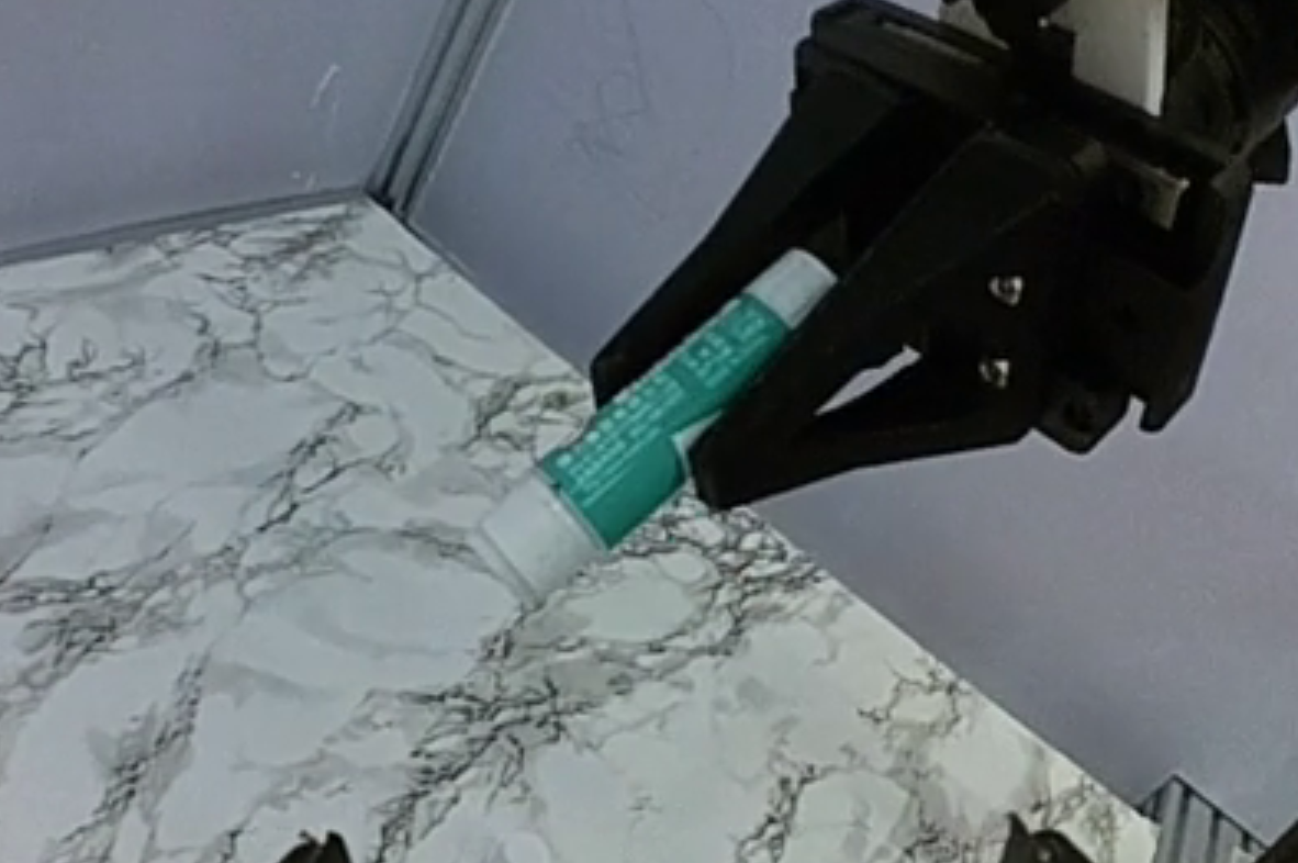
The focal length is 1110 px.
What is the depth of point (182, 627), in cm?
42.8
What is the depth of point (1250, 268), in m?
0.587
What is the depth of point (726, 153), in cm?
74.0
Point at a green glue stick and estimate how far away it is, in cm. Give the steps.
Location: (564, 515)
Edges: (502, 571), (831, 281)
Size in pixels = √((831 - 502)² + (571 - 281)²) = 439 px
Actual size ≈ 7.4 cm
Depth = focal length · actual size / size in pixels = 1110 · 7.4 / 439 = 18.7 cm
